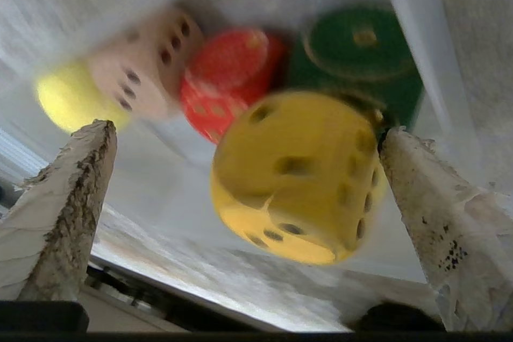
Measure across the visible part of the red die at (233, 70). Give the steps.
Actual span ≈ 5.8 cm
Edges: (186, 118), (269, 35)
Apparent span = √((269 - 186)² + (118 - 35)²) = 117 px
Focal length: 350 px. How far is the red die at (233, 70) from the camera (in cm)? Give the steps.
Depth = focal length · actual span / apparent span = 350 · 5.8 / 117 = 17.4 cm
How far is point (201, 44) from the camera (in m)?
0.181
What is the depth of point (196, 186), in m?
0.405
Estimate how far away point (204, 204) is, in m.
0.445
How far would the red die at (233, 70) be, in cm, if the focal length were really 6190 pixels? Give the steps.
Depth = focal length · actual span / apparent span = 6190 · 5.8 / 117 = 306.9 cm
